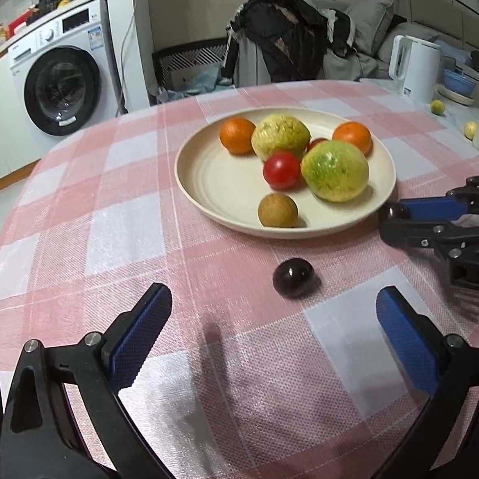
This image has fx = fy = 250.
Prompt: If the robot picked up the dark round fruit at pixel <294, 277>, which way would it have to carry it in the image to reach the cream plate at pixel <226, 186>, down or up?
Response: up

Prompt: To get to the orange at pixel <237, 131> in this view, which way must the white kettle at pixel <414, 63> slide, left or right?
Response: left

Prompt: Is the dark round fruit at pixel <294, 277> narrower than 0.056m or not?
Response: yes

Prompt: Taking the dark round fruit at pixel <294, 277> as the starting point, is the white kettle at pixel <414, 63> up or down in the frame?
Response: up

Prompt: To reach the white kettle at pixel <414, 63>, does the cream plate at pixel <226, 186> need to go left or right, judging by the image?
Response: right

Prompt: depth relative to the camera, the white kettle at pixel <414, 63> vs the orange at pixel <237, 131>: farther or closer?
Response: farther

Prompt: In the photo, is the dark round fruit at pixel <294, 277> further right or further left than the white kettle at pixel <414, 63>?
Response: left

